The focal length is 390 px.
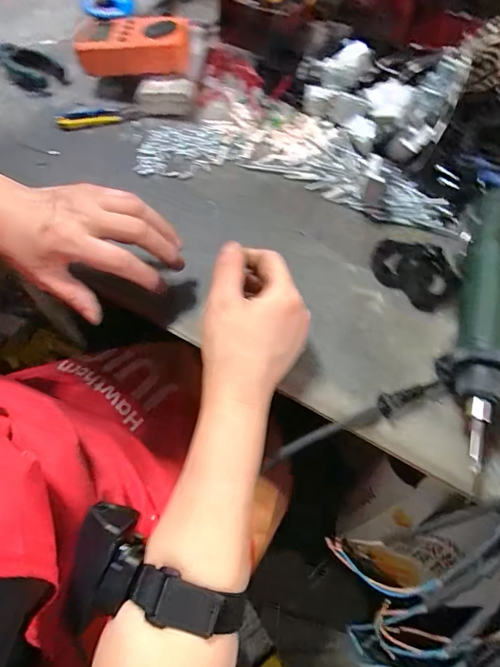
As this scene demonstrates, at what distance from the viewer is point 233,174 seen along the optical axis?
1.404ft

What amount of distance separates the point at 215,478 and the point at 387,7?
2.034 ft

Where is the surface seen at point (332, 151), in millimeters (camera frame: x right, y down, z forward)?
(93, -205, 438)

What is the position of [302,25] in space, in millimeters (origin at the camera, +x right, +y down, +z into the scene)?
(69, -404, 511)

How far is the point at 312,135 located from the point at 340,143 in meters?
0.035

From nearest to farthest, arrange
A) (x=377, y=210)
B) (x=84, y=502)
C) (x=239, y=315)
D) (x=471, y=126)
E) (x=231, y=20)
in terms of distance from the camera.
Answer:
(x=239, y=315) < (x=84, y=502) < (x=377, y=210) < (x=471, y=126) < (x=231, y=20)

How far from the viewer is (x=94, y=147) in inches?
16.73

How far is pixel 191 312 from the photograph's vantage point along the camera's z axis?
338 mm

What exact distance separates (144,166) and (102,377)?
0.270 metres

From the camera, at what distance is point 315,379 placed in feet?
1.022

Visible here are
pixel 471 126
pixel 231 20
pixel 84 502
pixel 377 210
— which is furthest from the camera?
pixel 231 20

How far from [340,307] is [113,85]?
0.404 m

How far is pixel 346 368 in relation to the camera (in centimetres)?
31.8

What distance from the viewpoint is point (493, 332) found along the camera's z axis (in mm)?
313

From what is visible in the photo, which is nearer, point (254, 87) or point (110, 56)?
point (110, 56)

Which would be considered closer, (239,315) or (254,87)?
(239,315)

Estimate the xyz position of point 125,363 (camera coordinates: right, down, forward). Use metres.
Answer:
(-0.173, 0.042, 0.539)

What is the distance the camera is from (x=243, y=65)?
510mm

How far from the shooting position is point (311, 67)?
0.472 metres

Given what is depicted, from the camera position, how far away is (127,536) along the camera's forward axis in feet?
0.824

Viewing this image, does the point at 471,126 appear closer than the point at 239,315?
No

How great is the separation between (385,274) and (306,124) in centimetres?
21.4

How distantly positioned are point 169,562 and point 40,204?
260 mm
